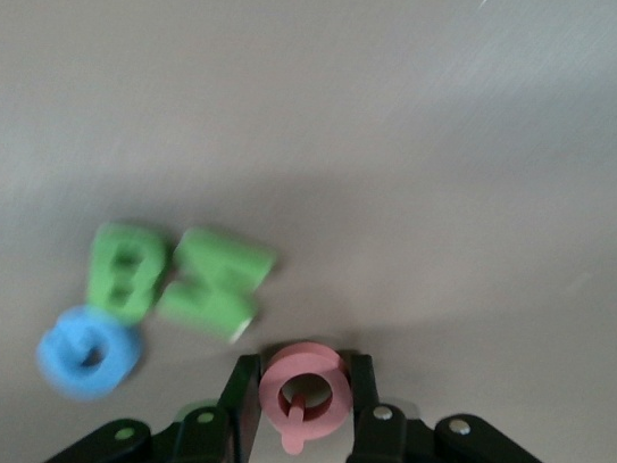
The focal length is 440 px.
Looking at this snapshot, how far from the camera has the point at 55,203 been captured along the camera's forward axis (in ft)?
0.53

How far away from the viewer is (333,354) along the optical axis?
0.15 metres

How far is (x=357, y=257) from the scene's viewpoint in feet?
0.51

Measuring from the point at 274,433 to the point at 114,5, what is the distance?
0.16m

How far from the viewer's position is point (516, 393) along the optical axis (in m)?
0.16

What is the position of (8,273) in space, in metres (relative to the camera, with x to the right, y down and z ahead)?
(-0.111, 0.015, 0.169)

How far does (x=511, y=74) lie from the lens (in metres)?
0.14

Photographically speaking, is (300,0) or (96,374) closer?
(300,0)

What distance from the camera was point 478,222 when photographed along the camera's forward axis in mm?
149

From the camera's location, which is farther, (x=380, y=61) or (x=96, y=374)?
(x=96, y=374)

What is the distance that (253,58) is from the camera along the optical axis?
0.15 metres

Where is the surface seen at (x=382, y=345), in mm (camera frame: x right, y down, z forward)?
(27, 41, 160)

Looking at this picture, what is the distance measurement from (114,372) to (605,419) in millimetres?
181

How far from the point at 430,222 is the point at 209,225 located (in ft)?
0.26

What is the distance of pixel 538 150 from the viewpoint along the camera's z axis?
143mm

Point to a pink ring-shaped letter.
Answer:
(303, 389)

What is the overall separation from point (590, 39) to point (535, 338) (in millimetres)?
104
